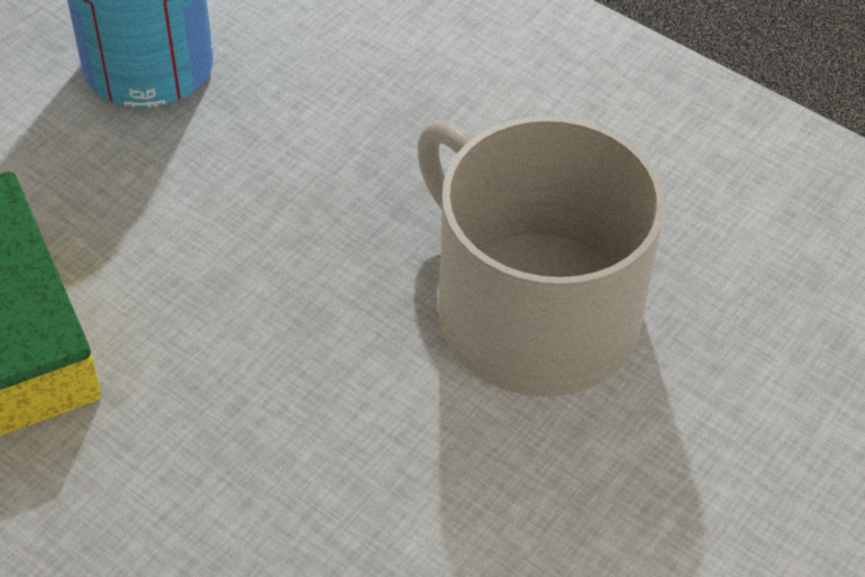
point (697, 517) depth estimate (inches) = 25.9
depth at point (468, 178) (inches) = 27.1
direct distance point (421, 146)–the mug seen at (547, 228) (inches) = 2.9
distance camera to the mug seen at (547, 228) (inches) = 29.1
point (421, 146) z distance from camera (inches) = 28.1
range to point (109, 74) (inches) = 30.4
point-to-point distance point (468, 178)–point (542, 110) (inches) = 4.9
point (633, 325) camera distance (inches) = 27.0
